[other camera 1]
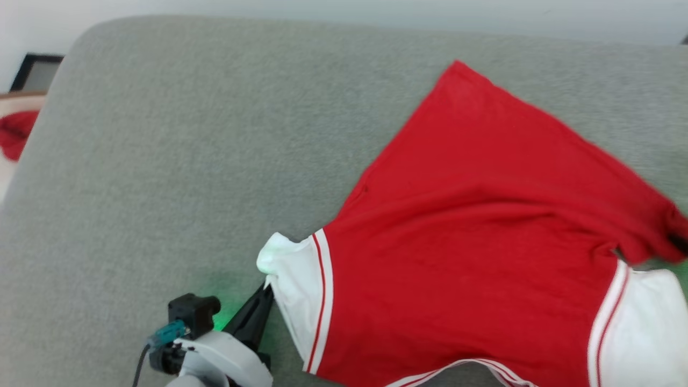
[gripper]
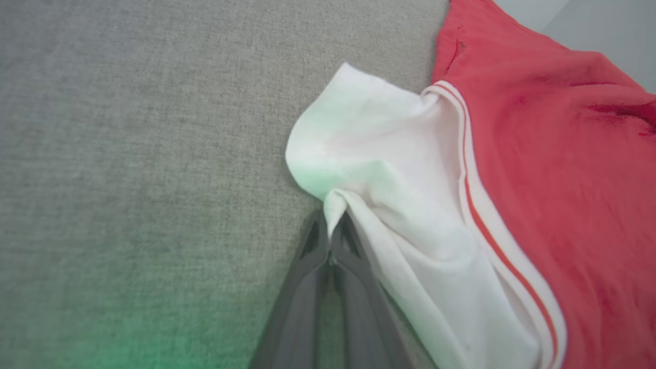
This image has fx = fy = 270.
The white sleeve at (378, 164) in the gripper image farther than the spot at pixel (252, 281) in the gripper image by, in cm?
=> 2.0 centimetres
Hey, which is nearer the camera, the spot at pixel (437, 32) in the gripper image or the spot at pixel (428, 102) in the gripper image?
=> the spot at pixel (428, 102) in the gripper image
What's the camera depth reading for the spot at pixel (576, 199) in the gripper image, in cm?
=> 14.6 centimetres
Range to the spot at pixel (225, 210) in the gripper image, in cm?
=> 9.1 centimetres
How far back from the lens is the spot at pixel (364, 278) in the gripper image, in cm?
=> 6.9 centimetres
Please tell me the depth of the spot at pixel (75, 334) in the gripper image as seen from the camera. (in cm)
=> 6.9 centimetres
